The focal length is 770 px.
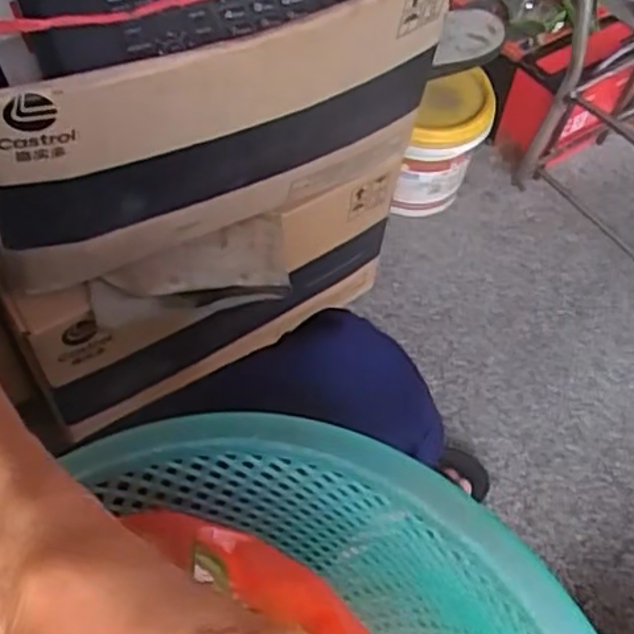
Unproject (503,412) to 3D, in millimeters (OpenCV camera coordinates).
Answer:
(214, 107, 905)

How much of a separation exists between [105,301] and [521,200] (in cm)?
63.8

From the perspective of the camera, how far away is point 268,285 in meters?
0.70

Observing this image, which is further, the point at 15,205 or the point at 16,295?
the point at 16,295

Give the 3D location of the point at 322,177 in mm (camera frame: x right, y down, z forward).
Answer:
(6, -130, 710)

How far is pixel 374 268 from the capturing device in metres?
0.99

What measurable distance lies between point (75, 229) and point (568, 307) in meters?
0.64

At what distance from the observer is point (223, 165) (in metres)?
0.60

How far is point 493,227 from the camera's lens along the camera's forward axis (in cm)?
104.8

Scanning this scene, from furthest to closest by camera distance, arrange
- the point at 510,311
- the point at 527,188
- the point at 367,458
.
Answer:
the point at 527,188 → the point at 510,311 → the point at 367,458

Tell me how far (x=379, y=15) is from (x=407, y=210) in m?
0.50

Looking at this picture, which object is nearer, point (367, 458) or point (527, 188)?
point (367, 458)

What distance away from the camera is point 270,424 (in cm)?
36.2

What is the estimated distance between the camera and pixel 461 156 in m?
0.95

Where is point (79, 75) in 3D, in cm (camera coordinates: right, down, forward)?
(-14.8, -15.1, 46.9)

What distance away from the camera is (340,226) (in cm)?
79.6

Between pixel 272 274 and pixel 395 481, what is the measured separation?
38.2 centimetres

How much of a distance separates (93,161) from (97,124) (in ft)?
0.11

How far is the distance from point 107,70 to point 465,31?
2.082 ft

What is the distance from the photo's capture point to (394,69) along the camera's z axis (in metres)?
0.64

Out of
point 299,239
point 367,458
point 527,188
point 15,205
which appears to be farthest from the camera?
point 527,188

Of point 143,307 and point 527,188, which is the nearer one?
point 143,307

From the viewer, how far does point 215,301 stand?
2.242ft
